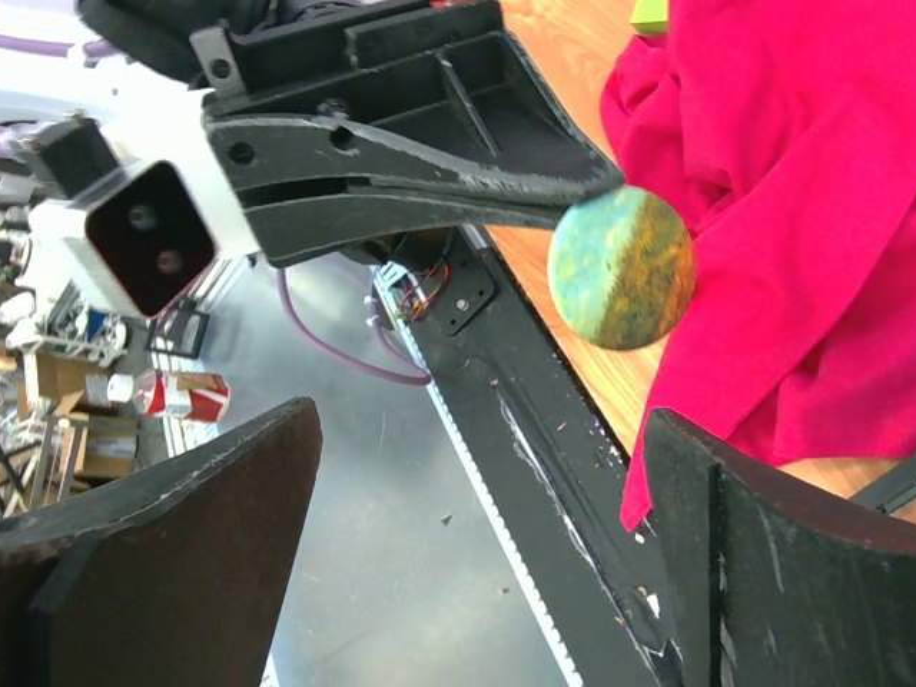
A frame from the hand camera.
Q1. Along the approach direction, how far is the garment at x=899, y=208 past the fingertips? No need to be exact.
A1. 19 cm

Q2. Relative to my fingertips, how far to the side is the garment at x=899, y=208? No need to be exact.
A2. 23 cm to the right

